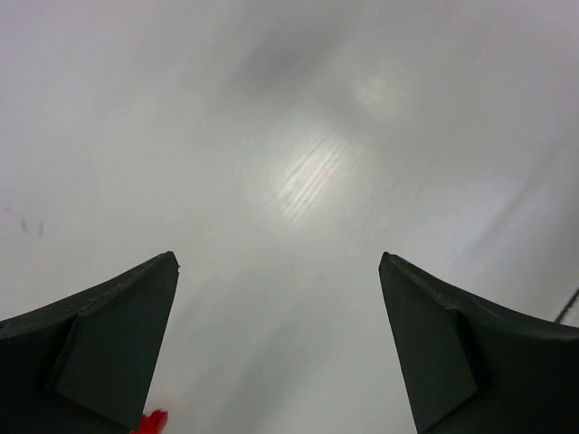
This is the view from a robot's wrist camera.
distance from camera to the spot at column 330, row 49: 36.8 centimeters.
viewer distance to the spot at column 384, row 15: 37.2 centimeters.
3D distance between the spot at column 384, row 15 and the spot at column 404, row 169: 16.6 centimeters.
real distance the spot at column 431, row 246 to the spot at column 160, row 210: 27.7 centimeters.
the spot at column 330, row 49–the spot at column 551, row 112 distance: 24.5 centimeters.
camera-to-spot at column 320, row 274 distance: 35.5 centimeters.
